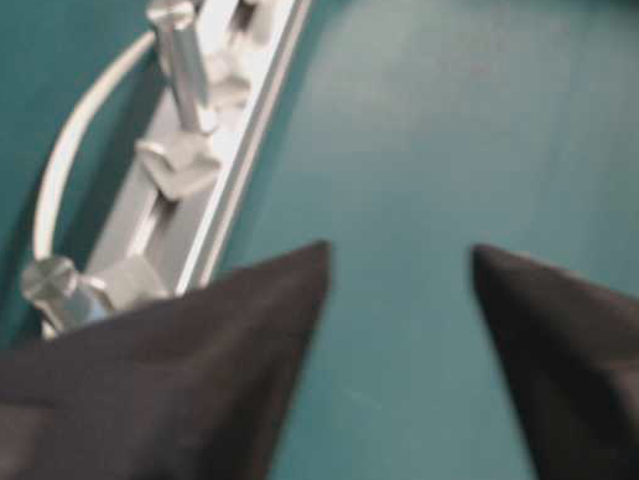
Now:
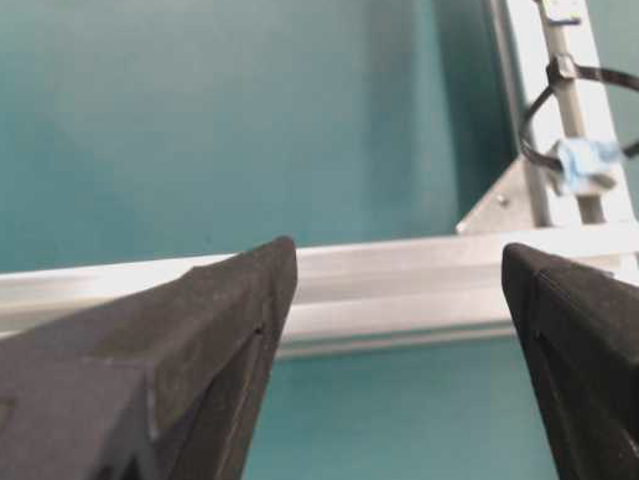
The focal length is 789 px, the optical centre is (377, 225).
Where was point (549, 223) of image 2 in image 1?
out of view
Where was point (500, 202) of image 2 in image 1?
out of view
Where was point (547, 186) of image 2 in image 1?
out of view
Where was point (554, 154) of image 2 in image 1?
out of view
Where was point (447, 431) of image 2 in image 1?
out of view
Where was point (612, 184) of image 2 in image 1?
out of view
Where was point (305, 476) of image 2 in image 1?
out of view
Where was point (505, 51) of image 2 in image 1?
out of view
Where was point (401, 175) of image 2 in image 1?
out of view
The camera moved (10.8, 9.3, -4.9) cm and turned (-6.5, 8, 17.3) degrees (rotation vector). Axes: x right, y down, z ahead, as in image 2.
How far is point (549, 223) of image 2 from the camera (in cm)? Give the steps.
Match in image 1: out of view, so can't triangulate
Estimated depth ≈ 26.4 cm
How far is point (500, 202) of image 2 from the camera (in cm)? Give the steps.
Match in image 1: out of view, so can't triangulate
Estimated depth ≈ 27.0 cm
